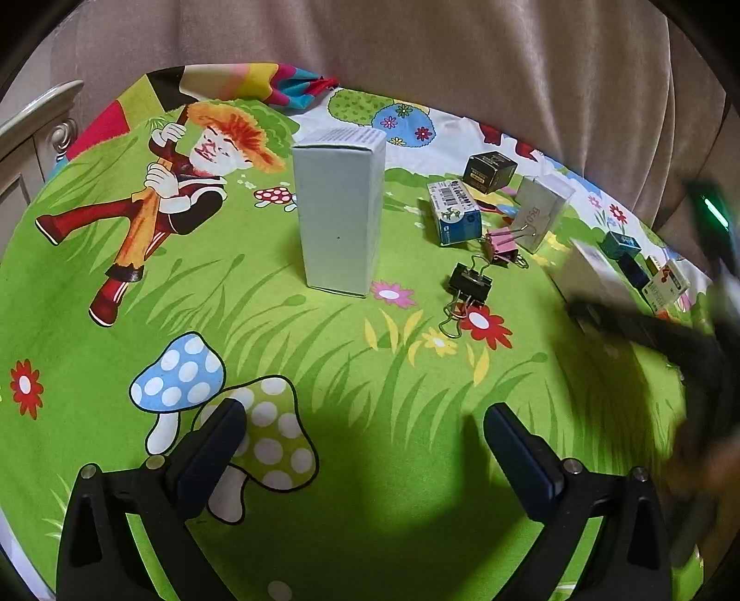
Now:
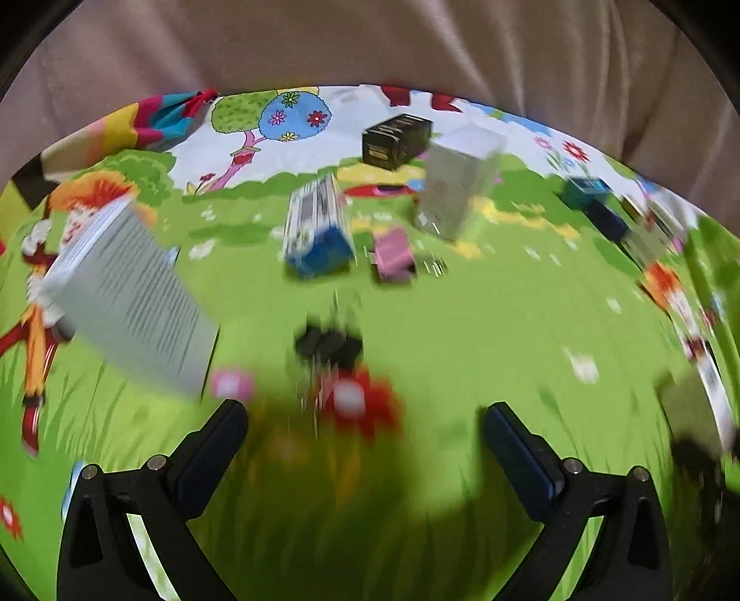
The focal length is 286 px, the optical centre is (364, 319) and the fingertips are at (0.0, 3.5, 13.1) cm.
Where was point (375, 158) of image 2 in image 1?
[474, 180]
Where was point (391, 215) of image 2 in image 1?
[489, 223]
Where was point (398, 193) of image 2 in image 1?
[491, 211]
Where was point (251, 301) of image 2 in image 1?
[400, 246]
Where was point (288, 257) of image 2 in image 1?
[441, 223]
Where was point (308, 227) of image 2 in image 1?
[457, 208]
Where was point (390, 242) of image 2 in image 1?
[501, 237]
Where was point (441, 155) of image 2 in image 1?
[539, 189]
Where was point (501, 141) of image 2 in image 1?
[573, 192]
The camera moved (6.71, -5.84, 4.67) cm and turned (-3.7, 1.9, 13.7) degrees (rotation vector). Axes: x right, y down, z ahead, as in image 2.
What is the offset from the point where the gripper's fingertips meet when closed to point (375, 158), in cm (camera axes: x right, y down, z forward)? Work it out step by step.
Match in image 1: (474, 180)
Lens distortion: too large to triangulate
Estimated depth ≈ 24.5 cm
Right of the camera ≈ 1.0 cm
Down from the camera ≈ -15.6 cm
Offset = (right, down, depth) − fingertips = (1.0, -15.6, 24.5) − (0.0, 3.5, 13.1) = (1.0, -19.1, 11.4) cm
Would the fingertips close on that exact spot? no
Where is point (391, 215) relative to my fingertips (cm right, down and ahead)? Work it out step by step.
Match in image 1: (489, 223)
Lens distortion: too large to triangulate
Estimated depth ≈ 19.9 cm
Right of the camera ≈ 2.0 cm
Down from the camera ≈ -7.7 cm
Offset = (right, down, depth) − fingertips = (2.0, -7.7, 19.9) − (0.0, 3.5, 13.1) = (2.0, -11.2, 6.8) cm
Would the fingertips close on that exact spot? no
